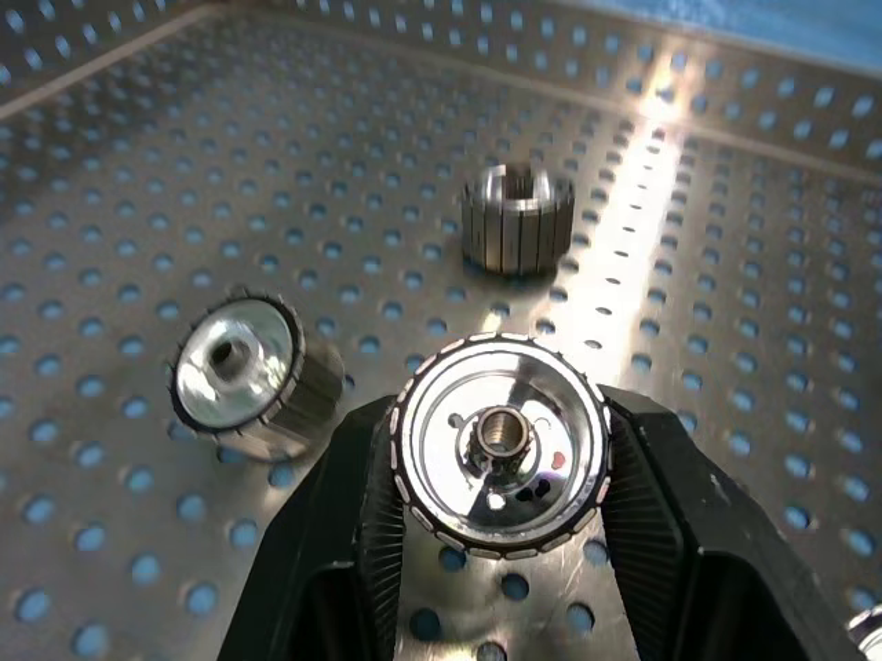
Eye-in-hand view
distance the roller seen at <254, 373> and the metal rollers seen at <498, 445>
A: 13.8 centimetres B: 1.4 centimetres C: 6.4 centimetres D: 3.0 centimetres

C

What's the z-distance of the metal rollers seen at <498, 445> from the camera?
A: 9.5 centimetres B: 5.9 centimetres

A

Is the metal rollers seen at <498, 445> small enough across to fit a 5 centimetres opening?
A: Yes B: No

A

Checking: how far is the roller seen at <254, 373> from my camera right now?
A: 12.8 centimetres B: 7.8 centimetres C: 21.1 centimetres

A

